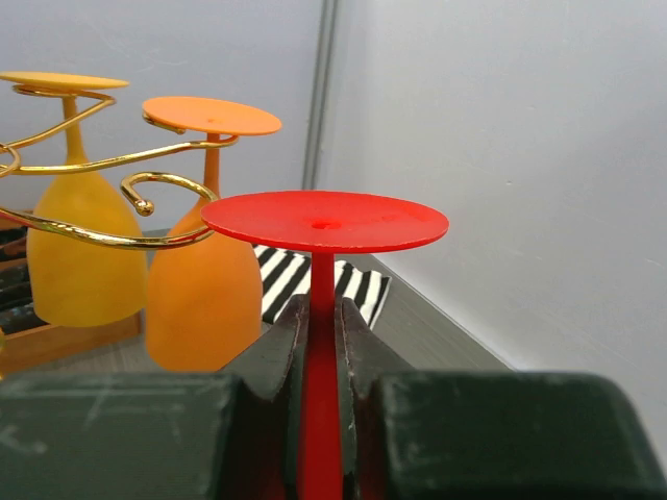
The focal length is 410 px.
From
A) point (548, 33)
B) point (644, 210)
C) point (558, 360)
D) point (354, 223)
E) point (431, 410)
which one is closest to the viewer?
point (431, 410)

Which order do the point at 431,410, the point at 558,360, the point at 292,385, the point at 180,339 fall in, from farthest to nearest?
the point at 558,360, the point at 180,339, the point at 292,385, the point at 431,410

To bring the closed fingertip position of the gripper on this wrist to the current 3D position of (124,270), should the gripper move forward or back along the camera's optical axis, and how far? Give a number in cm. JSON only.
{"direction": "forward", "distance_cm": 15.5}

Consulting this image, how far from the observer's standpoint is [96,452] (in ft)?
0.100

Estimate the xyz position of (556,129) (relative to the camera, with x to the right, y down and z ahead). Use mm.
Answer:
(284, -156, 505)

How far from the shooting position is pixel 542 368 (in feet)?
1.864

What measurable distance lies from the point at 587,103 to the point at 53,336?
0.676 meters

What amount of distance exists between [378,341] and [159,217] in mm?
816

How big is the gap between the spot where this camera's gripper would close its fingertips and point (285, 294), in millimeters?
507

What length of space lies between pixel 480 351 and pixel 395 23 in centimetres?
55.8

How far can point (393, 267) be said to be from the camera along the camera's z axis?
2.609 ft

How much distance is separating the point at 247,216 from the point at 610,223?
0.496 metres

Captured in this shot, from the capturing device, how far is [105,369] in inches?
18.98

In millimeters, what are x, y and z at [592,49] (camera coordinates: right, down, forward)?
(300, -233, 459)

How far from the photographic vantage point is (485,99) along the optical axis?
0.578 metres

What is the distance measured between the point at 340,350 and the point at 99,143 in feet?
2.547

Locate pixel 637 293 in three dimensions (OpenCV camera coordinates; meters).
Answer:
(0.351, 0.044, 0.459)

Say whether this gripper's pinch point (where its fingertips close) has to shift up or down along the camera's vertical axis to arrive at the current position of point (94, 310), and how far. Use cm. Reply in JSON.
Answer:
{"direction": "down", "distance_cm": 2.4}

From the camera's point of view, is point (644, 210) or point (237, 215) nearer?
point (237, 215)

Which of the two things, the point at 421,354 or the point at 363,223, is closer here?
the point at 363,223

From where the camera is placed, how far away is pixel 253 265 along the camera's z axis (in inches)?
11.22

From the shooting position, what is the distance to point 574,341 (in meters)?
0.525

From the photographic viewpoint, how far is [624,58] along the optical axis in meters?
0.436

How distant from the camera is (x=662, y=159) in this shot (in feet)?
1.385

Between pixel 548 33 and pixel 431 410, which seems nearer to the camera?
pixel 431 410

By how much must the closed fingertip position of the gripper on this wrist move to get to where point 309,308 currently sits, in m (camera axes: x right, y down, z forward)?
(-0.004, -0.001, -0.025)

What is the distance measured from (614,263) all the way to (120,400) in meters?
0.563
